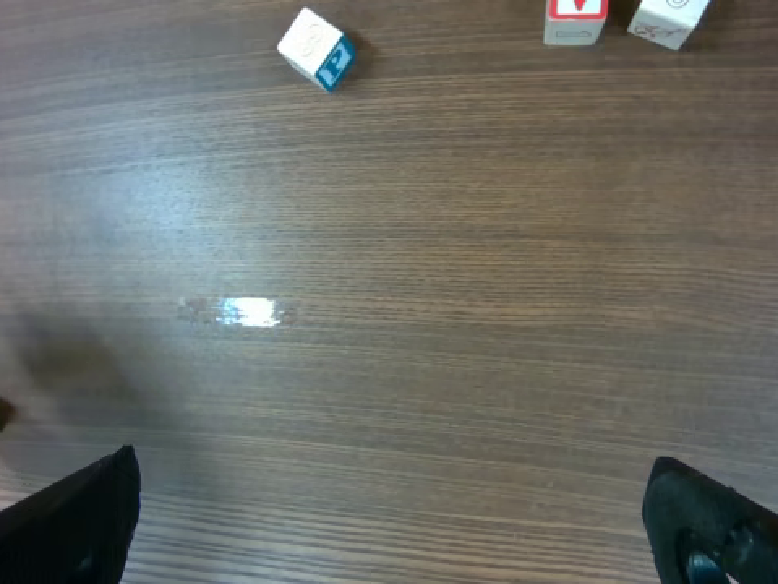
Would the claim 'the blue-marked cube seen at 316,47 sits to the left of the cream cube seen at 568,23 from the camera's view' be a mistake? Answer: no
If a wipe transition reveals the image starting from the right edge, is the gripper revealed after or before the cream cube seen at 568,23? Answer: after
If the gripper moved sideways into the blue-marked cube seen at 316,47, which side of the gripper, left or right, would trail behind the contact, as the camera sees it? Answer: right
